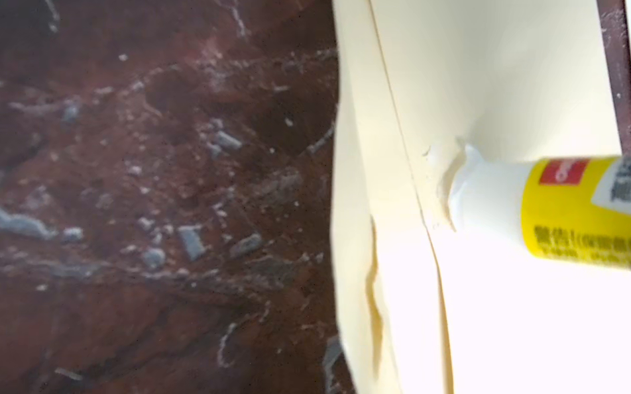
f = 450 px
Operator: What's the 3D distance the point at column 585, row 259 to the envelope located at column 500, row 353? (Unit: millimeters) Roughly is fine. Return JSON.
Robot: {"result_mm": 42}
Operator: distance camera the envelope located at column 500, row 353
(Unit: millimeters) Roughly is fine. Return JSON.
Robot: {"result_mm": 125}
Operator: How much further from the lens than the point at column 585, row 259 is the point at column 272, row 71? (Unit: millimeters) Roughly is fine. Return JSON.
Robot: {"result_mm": 20}
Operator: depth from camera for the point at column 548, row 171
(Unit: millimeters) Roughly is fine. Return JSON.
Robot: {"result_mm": 104}
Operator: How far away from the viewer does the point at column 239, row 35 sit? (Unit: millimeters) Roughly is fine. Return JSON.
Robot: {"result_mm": 116}
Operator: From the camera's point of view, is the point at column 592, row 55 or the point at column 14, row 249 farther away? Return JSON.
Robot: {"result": "point at column 592, row 55"}
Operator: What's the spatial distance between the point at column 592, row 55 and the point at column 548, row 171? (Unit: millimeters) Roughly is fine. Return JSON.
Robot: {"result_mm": 83}
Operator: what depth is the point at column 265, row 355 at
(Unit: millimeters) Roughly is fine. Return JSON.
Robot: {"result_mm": 105}
